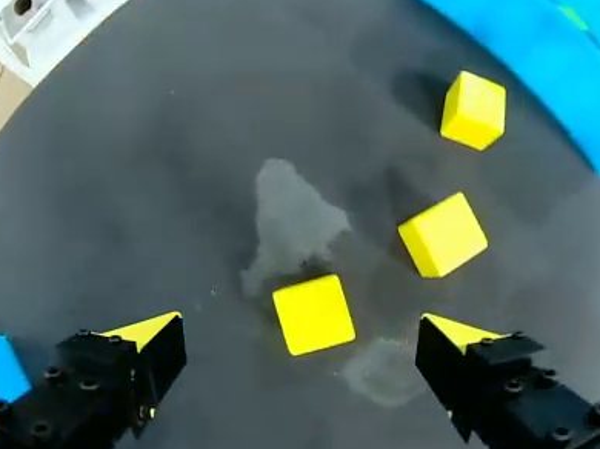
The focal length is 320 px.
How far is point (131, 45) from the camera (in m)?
0.21
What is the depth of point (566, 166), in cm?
17.2
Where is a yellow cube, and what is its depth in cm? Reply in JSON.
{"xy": [313, 315], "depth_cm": 13.5}
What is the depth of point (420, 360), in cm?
10.9
